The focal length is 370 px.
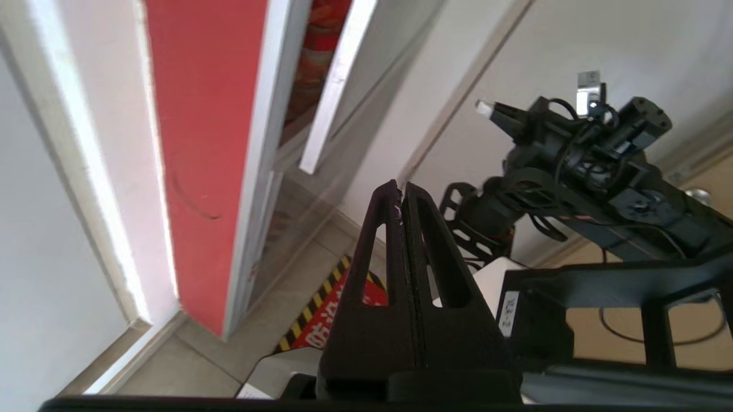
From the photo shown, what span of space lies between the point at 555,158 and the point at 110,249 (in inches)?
26.39

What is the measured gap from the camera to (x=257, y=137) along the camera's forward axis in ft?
1.348

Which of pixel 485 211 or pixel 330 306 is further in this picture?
pixel 330 306

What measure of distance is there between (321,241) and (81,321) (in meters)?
1.084

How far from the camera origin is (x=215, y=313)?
980 millimetres

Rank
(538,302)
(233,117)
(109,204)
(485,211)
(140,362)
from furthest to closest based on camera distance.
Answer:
(140,362), (485,211), (109,204), (233,117), (538,302)

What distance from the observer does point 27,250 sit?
46.4cm

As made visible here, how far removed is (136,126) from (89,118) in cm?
6.1

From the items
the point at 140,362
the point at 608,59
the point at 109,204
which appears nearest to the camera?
the point at 109,204

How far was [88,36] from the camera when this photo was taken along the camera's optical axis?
13.72 inches

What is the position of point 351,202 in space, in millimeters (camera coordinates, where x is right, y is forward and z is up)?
(-61, 1516, 32)

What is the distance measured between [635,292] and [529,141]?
26.8 centimetres

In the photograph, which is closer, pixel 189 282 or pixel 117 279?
pixel 117 279

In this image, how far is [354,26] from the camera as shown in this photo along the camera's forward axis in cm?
34.2

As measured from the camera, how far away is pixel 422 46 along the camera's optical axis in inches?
36.63

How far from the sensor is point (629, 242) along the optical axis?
0.534 m

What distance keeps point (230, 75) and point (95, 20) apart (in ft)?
0.411

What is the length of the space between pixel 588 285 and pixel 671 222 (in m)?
0.333

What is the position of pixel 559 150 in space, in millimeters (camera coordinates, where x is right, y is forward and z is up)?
(249, 479, 78)

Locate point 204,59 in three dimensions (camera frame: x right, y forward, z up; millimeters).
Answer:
(-167, 383, 156)

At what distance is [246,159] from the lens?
17.39 inches

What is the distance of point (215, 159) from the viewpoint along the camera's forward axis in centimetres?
47.2

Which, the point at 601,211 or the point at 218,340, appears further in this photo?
the point at 218,340
